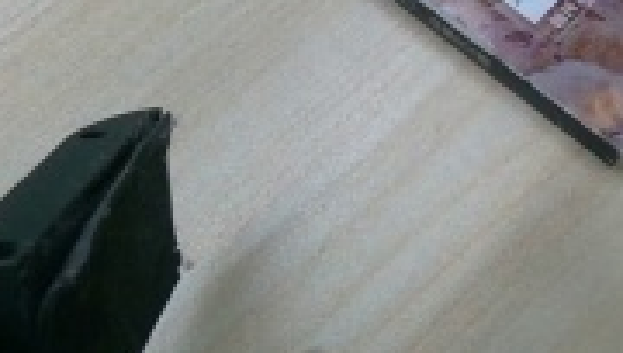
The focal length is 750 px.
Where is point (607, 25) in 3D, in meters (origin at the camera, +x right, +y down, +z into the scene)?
(0.051, -0.026, 0.123)

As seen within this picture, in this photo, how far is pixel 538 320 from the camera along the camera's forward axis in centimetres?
11.3

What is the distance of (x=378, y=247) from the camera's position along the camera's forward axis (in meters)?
0.119

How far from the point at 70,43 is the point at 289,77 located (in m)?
0.040

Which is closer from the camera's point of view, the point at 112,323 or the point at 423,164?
the point at 112,323

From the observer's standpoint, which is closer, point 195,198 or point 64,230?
point 64,230

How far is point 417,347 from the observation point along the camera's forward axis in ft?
0.373

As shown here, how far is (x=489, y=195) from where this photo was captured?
0.120 m

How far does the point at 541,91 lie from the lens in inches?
4.77

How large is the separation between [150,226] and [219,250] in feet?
0.120

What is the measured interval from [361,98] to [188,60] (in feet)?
0.104

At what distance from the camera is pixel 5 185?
129 millimetres

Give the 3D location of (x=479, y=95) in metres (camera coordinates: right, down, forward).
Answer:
(0.029, -0.014, 0.127)

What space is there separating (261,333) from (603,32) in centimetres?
7.5

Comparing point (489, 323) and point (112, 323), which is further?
point (489, 323)

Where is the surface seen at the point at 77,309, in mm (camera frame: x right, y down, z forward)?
(-20, 11, 69)

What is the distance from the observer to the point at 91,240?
2.82 inches

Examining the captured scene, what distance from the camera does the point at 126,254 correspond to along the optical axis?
0.262ft

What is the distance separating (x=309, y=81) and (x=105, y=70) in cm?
3.6

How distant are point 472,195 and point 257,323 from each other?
39 millimetres

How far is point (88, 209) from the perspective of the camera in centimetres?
7.4
